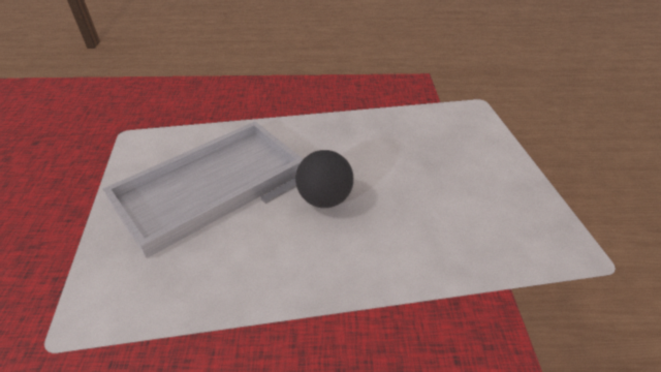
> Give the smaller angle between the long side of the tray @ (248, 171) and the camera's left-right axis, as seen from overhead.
roughly 40°
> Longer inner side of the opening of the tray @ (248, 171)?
roughly 17cm
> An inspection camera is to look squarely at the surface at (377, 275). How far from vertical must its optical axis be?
roughly 0°
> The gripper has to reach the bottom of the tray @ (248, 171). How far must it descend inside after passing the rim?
roughly 1cm
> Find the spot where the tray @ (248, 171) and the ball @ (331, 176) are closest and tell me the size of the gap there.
roughly 2cm
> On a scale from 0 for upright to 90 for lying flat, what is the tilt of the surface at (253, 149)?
roughly 90°
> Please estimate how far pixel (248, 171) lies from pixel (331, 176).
roughly 11cm
